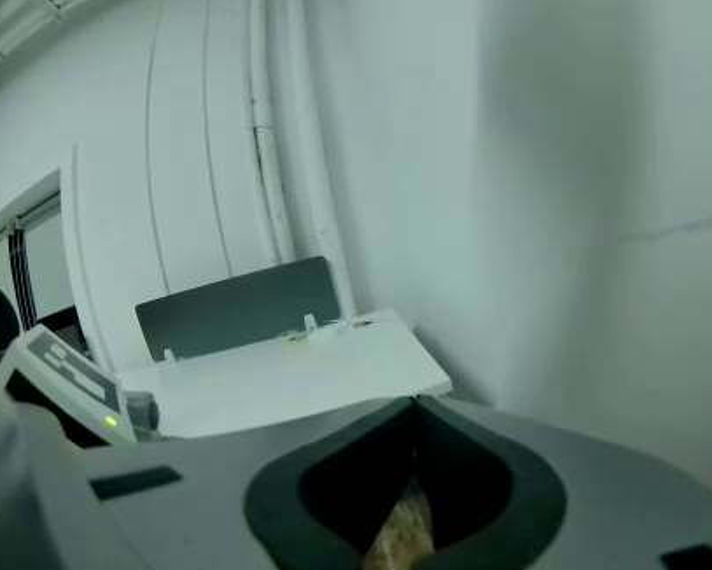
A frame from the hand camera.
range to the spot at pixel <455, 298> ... 0.604 metres
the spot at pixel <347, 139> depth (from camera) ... 1.035 metres
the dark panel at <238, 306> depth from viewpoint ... 0.972 metres
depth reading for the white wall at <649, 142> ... 0.103 metres
